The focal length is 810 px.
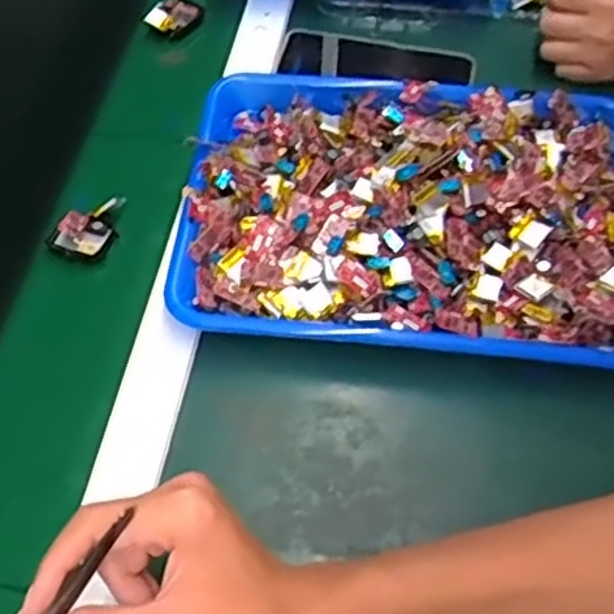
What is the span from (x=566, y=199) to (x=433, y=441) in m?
0.197

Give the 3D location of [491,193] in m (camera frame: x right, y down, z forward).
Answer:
(0.125, -0.077, 0.571)

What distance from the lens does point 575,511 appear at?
0.420 meters

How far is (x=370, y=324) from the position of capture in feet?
1.696

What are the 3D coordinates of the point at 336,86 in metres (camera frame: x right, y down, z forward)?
(0.022, -0.171, 0.640)

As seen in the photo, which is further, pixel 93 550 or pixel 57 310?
pixel 57 310

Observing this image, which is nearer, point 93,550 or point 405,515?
point 93,550

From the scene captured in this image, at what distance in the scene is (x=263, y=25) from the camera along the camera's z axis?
0.756 meters

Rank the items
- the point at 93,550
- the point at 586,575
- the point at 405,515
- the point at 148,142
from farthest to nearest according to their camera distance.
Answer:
1. the point at 148,142
2. the point at 405,515
3. the point at 586,575
4. the point at 93,550

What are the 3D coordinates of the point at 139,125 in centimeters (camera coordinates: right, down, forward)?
(-13.4, -14.6, 64.7)

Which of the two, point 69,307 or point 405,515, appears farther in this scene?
point 69,307

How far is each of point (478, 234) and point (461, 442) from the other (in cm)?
14.8

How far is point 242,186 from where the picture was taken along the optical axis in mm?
575

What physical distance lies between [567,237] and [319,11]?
33.5cm

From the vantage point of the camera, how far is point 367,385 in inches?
20.55

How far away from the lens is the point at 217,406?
0.498 meters

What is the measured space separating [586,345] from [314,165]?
22.1 cm

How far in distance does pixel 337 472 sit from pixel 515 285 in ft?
0.561

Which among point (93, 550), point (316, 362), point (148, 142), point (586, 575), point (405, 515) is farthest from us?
point (148, 142)

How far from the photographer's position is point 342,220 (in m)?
0.550

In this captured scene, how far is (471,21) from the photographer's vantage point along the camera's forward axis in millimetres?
729

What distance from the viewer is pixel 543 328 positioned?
52.2 centimetres

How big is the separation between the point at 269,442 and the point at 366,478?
0.061 meters
